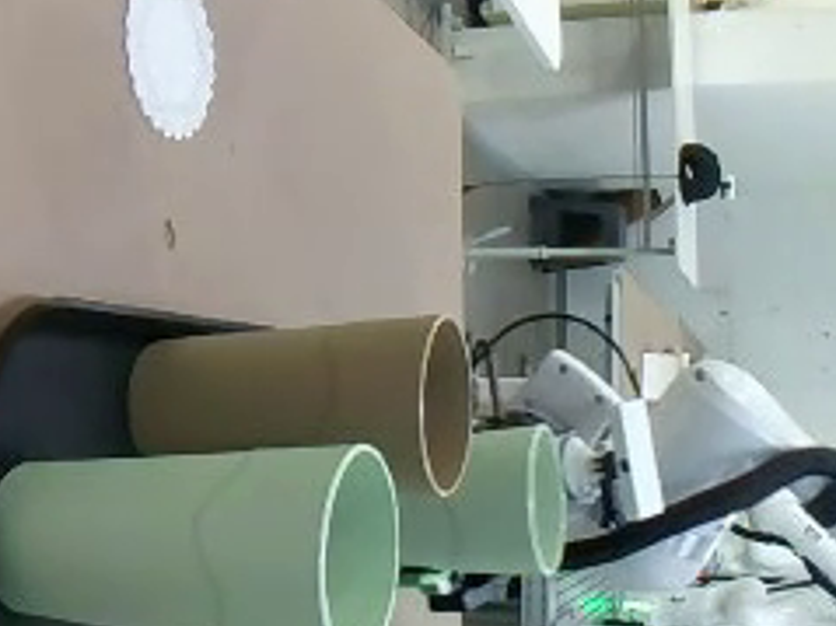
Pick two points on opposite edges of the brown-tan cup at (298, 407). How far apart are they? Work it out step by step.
Physical size ~ 16.3 cm
Edges: (131, 407), (470, 407)
Size in the image = 470 - 131 = 339 px
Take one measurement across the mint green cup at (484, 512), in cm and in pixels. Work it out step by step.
Physical size ~ 7.0 cm
Edges: (484, 435), (484, 571)
Size in the image = 571 - 435 = 136 px
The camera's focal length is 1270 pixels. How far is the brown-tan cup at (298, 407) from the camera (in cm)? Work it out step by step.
Distance from the camera = focal length * physical size / size in the image = 1270 * 16.3 / 339 = 61.1 cm
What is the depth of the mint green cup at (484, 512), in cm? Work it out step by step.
Distance from the camera = focal length * physical size / size in the image = 1270 * 7.0 / 136 = 65.4 cm
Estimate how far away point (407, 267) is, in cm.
98.1
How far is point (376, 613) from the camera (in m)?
0.493
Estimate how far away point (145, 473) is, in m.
0.472
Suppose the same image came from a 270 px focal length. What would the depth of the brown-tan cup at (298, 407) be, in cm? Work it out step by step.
Distance from the camera = focal length * physical size / size in the image = 270 * 16.3 / 339 = 13.0 cm
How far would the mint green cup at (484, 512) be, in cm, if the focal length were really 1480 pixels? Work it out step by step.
Distance from the camera = focal length * physical size / size in the image = 1480 * 7.0 / 136 = 76.2 cm
